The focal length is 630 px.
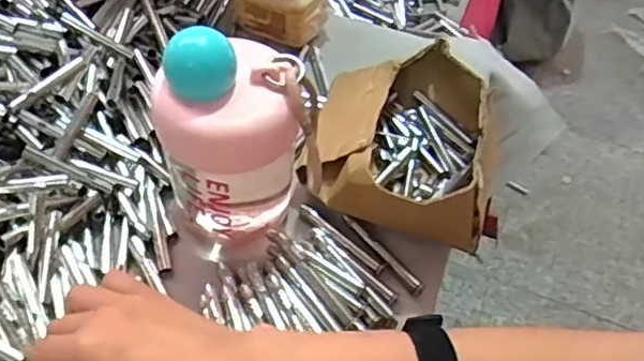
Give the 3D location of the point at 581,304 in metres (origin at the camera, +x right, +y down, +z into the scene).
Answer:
(0.506, 0.243, 1.232)

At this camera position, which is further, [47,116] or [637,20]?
[637,20]

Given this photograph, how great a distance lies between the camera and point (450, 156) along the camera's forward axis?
527 mm

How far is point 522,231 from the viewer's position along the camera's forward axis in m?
1.360

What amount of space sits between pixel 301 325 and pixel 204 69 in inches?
6.75

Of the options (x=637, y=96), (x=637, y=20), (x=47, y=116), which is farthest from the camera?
(x=637, y=20)

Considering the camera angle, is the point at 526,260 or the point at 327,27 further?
the point at 526,260

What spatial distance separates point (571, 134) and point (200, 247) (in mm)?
1357

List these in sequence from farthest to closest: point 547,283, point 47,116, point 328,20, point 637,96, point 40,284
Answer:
point 637,96 → point 547,283 → point 328,20 → point 47,116 → point 40,284

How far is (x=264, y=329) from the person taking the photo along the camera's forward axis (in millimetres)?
339

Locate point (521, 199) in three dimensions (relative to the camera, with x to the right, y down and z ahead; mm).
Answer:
(447, 43, 1414)

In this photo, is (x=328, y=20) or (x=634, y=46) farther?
(x=634, y=46)

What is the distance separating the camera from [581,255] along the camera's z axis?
1327mm

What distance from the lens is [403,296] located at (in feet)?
1.443

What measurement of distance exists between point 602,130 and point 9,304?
1.566 meters

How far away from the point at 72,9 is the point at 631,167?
1382 millimetres

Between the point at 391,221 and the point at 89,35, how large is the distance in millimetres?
301

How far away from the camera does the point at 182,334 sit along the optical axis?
1.088 feet

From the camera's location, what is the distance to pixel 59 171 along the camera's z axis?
1.452ft

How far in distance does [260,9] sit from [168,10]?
0.090m

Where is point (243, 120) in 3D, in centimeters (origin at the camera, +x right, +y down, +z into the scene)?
(-4.5, -3.5, 36.2)

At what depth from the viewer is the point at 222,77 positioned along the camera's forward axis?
37.0 centimetres

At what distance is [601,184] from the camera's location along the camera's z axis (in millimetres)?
1468
